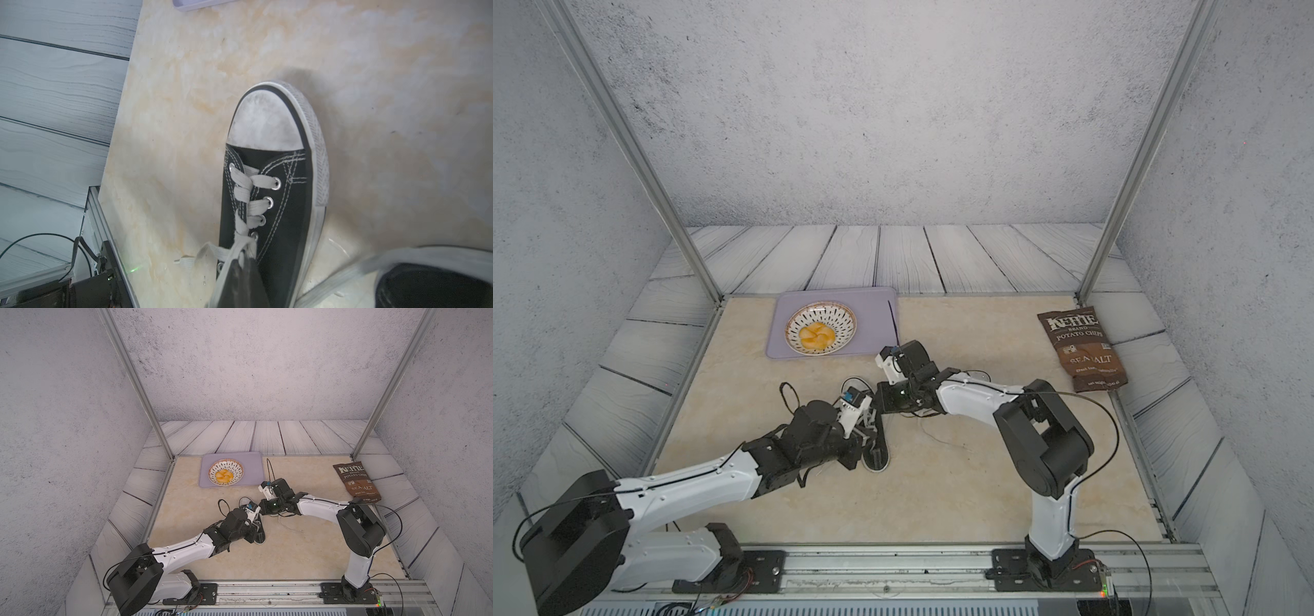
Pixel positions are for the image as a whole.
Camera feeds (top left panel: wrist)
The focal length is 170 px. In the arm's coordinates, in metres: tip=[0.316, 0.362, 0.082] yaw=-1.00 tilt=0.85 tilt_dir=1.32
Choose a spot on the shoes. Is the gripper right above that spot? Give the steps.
Shoes: at (277, 186)
Going straight down, the gripper lands at: (275, 244)
Gap right in the picture ~ 0.004 m
Gap up in the picture ~ 0.038 m
Picture right, in the arm's axes = (cos(yaw), sin(yaw)) = (cos(-1.00), sin(-1.00)) = (0.540, -0.841)
Picture up, in the arm's axes = (-sin(yaw), cos(yaw)) = (0.841, 0.540)
Move = gap right * picture right + gap up * picture up = 0.004 * (0.540, -0.841) + 0.038 * (0.841, 0.540) = (0.034, 0.017) m
Goal = tip + move = (0.316, 0.362) + (0.034, 0.017) = (0.350, 0.379) m
Length of the move = sqrt(0.034**2 + 0.017**2) = 0.038 m
Lined up (within 0.02 m)? 0.038 >= 0.02, so no
